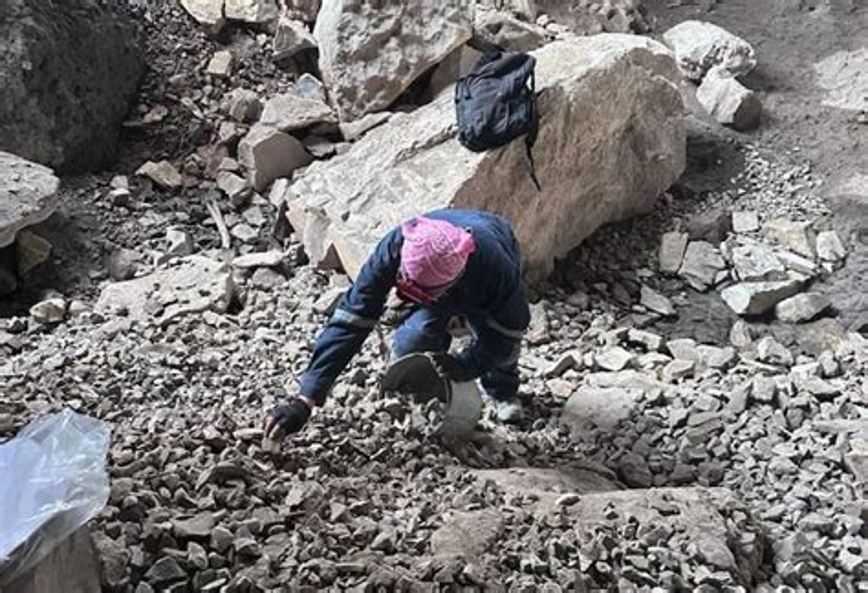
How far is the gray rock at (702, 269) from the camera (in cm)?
464.5
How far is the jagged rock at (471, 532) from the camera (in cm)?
249.0
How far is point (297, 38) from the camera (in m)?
5.117
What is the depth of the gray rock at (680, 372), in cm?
380.7
